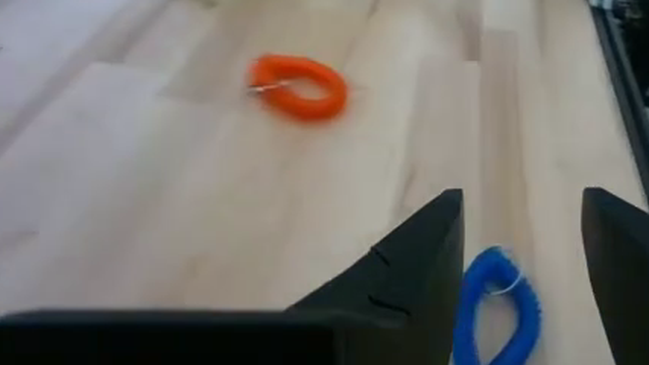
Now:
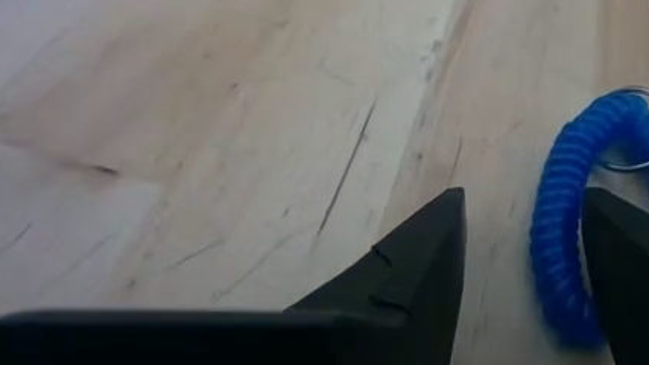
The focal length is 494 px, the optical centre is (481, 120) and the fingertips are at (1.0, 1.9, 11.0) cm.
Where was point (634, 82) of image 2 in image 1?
[502, 240]
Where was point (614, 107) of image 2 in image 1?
[491, 257]
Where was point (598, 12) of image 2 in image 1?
[478, 197]
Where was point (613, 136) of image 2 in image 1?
[488, 278]
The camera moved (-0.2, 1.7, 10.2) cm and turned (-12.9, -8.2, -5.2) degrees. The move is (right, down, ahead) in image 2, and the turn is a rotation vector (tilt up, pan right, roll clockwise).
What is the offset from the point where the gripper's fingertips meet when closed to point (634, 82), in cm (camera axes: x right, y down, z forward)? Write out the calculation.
Same point in image 1: (502, 240)
Lens distortion: small
With the camera's turn undone = (502, 240) rotated by (12.9, 8.2, 5.2) degrees = (566, 132)
Parallax in x = 566 - 634 = -68 px
Pixels from centre = 566 - 481 = 85 px
Depth = (focal length · move right - pixels from centre · move ahead) / parallax = (494 · (-0.2) - 85 · 10.2) / (-68) = (-98.8 - 867) / (-68) = -965.8 / (-68) = 14.2 cm
Right of the camera = (x - centre x) · depth / focal length = (634 - 481) · 14.2 / 494 = 4.4 cm
Down from the camera = (y - centre y) · depth / focal length = (82 - 120) · 14.2 / 494 = -1.1 cm
From the fingertips = (right, down, depth) - fingertips = (4.4, -1.1, 14.2) - (1.0, 1.9, 11.0) = (3.4, -3.0, 3.2) cm
If I closed now, would that point be between the fingertips? no
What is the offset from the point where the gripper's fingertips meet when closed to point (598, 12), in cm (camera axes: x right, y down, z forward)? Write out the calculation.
Same point in image 1: (478, 197)
Lens distortion: small
With the camera's turn undone = (478, 197) rotated by (12.9, 8.2, 5.2) degrees = (547, 88)
Parallax in y = 88 - 12 = 76 px
Pixels from centre = 88 - 120 = -32 px
Depth = (focal length · move down - pixels from centre · move ahead) / parallax = (494 · 1.7 - (-32) · 10.2) / 76 = (839.8 - (-326.4)) / 76 = 1166.2 / 76 = 15.3 cm
Right of the camera = (x - centre x) · depth / focal length = (598 - 481) · 15.3 / 494 = 3.6 cm
Down from the camera = (y - centre y) · depth / focal length = (12 - 120) · 15.3 / 494 = -3.3 cm
From the fingertips = (right, down, depth) - fingertips = (3.6, -3.3, 15.3) - (1.0, 1.9, 11.0) = (2.6, -5.2, 4.3) cm
If I closed now, would that point be between the fingertips? no
